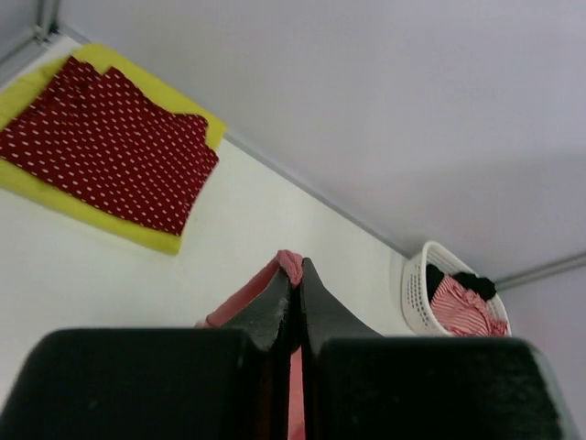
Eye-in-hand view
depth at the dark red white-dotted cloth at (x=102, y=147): 49.2 centimeters
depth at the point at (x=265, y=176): 74.8 centimeters
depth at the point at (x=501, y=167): 71.2 centimeters
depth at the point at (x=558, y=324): 85.4 centimeters
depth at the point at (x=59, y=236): 46.4 centimeters
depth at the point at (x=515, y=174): 72.1 centimeters
